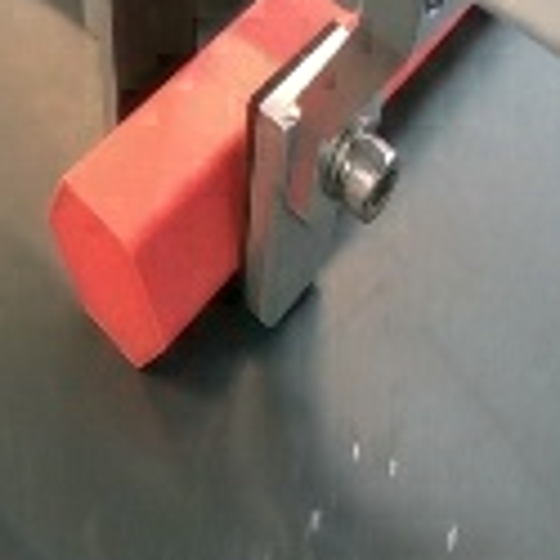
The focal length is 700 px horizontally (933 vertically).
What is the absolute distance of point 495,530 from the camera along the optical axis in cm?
12.9

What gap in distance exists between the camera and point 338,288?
151mm

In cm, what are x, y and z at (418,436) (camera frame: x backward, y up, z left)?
(-13.7, -2.2, -2.6)

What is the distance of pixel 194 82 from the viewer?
0.445 feet

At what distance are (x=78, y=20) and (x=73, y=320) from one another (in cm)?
7.4

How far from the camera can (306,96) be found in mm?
117

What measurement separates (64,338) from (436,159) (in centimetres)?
9.1

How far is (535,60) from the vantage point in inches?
7.52

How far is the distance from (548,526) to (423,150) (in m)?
0.071

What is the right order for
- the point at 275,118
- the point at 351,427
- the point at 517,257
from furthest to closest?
the point at 517,257
the point at 351,427
the point at 275,118

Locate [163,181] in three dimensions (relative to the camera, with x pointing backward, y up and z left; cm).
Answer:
(-12.4, 1.3, 2.1)

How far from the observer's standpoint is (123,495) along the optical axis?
124 mm

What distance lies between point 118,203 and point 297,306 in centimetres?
4.4

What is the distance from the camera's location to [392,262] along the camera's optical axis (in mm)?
156

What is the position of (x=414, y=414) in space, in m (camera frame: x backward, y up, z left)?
(-0.139, -0.020, -0.025)

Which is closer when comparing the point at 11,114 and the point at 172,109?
the point at 172,109

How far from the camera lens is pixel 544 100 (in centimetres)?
18.4

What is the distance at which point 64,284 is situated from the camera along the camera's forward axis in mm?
145

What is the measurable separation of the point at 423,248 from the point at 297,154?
49 mm

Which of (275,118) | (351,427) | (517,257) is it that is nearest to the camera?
(275,118)

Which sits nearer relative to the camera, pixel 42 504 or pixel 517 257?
pixel 42 504

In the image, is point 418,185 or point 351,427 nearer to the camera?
point 351,427

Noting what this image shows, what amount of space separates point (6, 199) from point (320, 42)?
0.078 meters
